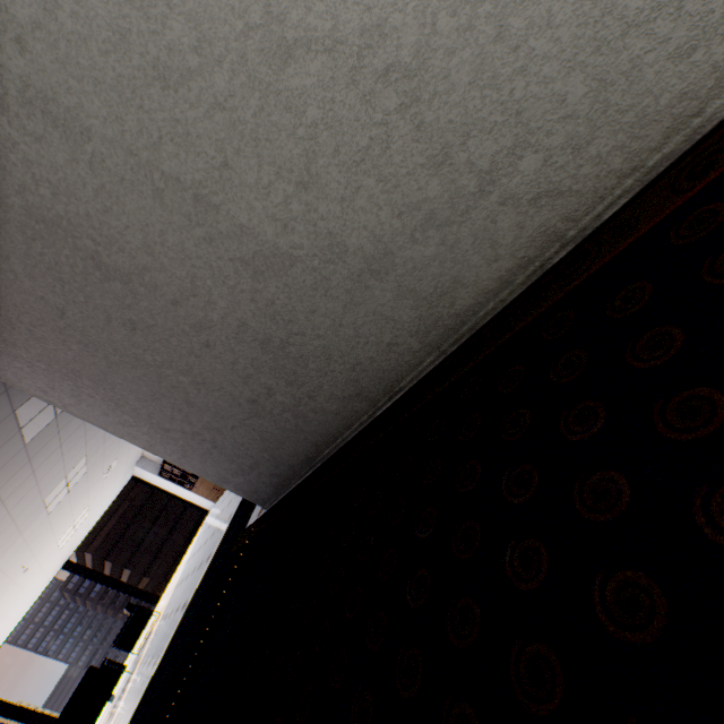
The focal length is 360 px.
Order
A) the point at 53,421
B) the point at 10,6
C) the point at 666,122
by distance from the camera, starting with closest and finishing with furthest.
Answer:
the point at 666,122 < the point at 10,6 < the point at 53,421

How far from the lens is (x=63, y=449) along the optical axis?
6.07 metres

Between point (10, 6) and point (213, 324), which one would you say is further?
point (213, 324)

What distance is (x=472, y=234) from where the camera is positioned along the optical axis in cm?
153

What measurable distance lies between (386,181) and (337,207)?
244mm

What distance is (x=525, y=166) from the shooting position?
52.1 inches

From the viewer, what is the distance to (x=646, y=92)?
112cm

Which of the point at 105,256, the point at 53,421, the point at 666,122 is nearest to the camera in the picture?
the point at 666,122

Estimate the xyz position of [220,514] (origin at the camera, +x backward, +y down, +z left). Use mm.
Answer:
(-9164, 3852, 3594)

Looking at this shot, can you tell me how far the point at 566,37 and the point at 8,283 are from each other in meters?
3.36

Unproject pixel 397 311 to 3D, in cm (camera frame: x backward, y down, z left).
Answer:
(-188, -26, -18)

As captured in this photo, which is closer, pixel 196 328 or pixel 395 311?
pixel 395 311

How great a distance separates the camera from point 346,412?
8.34 feet

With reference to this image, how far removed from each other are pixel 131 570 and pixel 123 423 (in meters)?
68.2

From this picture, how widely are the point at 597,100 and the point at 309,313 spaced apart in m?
1.48

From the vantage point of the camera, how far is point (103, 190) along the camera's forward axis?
5.94 feet

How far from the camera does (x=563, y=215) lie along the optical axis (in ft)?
4.59

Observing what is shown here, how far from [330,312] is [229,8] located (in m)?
1.23

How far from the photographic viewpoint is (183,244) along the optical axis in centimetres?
192

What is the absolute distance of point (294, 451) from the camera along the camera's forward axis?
10.1ft

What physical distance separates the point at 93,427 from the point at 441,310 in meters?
7.45

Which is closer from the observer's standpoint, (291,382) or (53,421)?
(291,382)

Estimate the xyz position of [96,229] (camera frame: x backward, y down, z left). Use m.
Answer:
(-1.98, -0.73, 1.45)
